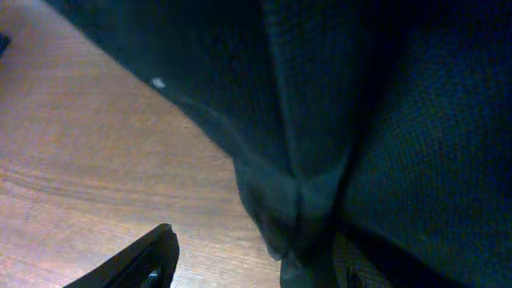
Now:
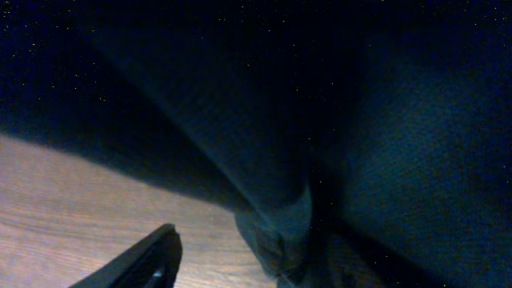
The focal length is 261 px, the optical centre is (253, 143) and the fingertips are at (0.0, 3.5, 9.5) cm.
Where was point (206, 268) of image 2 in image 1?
[215, 231]
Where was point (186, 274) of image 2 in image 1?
[196, 236]
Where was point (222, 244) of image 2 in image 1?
[234, 209]
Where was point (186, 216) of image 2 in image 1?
[196, 180]
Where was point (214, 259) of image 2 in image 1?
[224, 223]
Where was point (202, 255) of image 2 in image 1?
[211, 218]
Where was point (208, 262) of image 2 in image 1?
[218, 225]
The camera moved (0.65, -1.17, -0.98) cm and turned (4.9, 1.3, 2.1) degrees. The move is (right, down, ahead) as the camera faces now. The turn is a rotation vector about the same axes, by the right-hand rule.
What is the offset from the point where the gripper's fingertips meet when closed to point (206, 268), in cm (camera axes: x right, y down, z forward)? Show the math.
In image 1: (215, 231)
Lens distortion: small
Without the rotation = (215, 231) rotated by (-4.9, -1.3, -2.1) degrees = (211, 259)
Parallax in y = 259 - 268 = -9 px, too small to triangulate
Depth ≈ 20.7 cm
Right of the camera = (x - centre x) * depth / focal length = (206 - 253) * 20.7 / 261 = -3.7 cm
Down from the camera = (y - centre y) * depth / focal length = (268 - 143) * 20.7 / 261 = 9.9 cm
From the fingertips = (right, down, depth) - fingertips = (-3.7, 9.9, 20.7) - (0.0, 3.5, 9.5) = (-3.7, 6.4, 11.2) cm
If I closed now, would that point be between the fingertips? no
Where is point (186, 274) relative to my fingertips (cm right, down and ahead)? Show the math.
In image 1: (196, 236)
Lens distortion: small
Without the rotation = (196, 236) rotated by (-4.9, -1.3, -2.1) degrees = (192, 265)
Parallax in y = 265 - 274 = -9 px, too small to triangulate
Depth ≈ 20.9 cm
Right of the camera = (x - centre x) * depth / focal length = (186 - 253) * 20.9 / 261 = -5.4 cm
Down from the camera = (y - centre y) * depth / focal length = (274 - 143) * 20.9 / 261 = 10.5 cm
From the fingertips = (right, down, depth) - fingertips = (-5.4, 10.5, 20.9) - (0.0, 3.5, 9.5) = (-5.4, 7.0, 11.4) cm
If I closed now, would that point be between the fingertips? no
